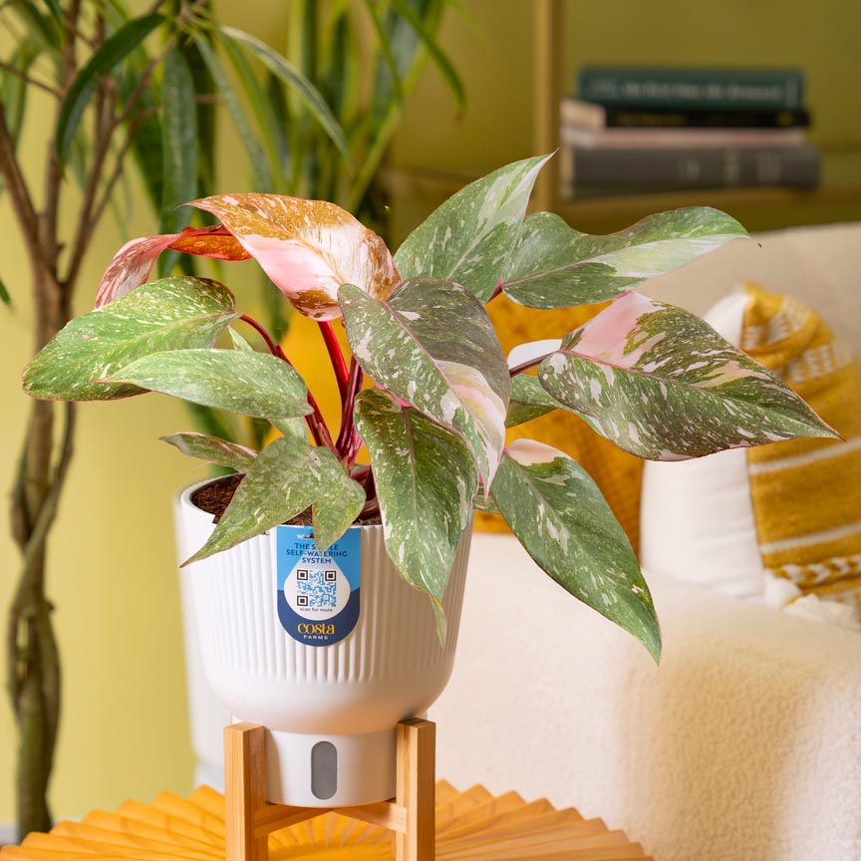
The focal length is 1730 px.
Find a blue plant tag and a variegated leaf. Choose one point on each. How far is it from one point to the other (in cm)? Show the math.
Blue plant tag: pixel (317, 585), depth: about 85.4 cm
Variegated leaf: pixel (672, 385), depth: about 84.4 cm
Gap across the image: about 20.0 cm
Depth gap = 85.4 - 84.4 = 1.0 cm
Total distance = sqrt(gap across the image^2 + depth gap^2) = sqrt(20.0^2 + 1.0^2) = 20.0 cm
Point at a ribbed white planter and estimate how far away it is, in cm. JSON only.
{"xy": [320, 680], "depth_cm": 87.3}
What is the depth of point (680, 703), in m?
1.093
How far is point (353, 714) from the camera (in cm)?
88.4
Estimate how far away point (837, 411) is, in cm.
125.3
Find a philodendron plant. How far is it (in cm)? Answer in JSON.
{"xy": [430, 374], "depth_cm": 77.2}
